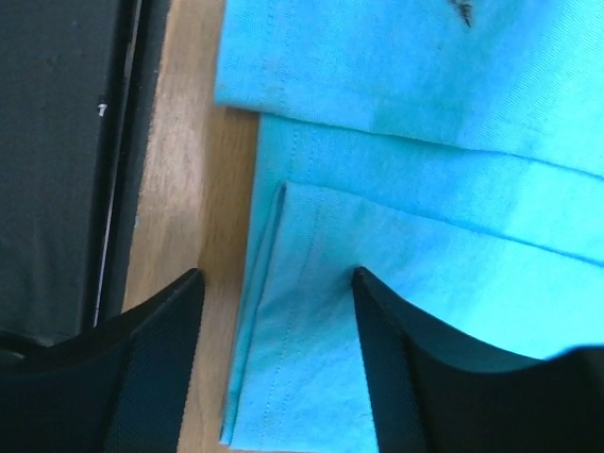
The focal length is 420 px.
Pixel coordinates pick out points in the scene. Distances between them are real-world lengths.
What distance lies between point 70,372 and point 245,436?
12.3 centimetres

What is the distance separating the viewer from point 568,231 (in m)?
0.149

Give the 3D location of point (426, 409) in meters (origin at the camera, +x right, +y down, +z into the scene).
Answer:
(0.020, 0.029, 0.067)

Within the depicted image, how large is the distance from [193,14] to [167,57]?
0.015 meters

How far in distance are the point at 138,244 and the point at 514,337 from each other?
0.145 meters

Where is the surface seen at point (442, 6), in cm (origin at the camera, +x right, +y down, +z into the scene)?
(4.1, -6.3, 11.9)

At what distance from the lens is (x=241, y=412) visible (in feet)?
0.537

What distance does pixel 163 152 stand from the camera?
0.447 feet

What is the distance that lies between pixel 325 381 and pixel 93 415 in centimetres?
11.1

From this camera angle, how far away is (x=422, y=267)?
0.149 m

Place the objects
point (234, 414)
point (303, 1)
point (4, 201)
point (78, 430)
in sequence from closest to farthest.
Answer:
1. point (78, 430)
2. point (303, 1)
3. point (4, 201)
4. point (234, 414)

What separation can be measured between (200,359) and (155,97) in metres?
0.100

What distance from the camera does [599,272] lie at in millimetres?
153

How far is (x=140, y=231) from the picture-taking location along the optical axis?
145 millimetres

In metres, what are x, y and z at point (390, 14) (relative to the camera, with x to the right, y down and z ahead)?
(0.026, -0.061, 0.120)

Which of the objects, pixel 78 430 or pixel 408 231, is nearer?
pixel 78 430

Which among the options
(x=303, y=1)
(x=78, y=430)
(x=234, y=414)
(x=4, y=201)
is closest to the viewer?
(x=78, y=430)

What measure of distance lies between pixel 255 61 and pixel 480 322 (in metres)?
0.122

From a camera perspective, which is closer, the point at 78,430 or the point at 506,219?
the point at 78,430

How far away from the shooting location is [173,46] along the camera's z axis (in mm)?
125

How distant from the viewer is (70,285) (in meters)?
0.152

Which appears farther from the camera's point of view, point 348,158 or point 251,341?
point 251,341

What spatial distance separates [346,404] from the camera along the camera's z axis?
0.169m
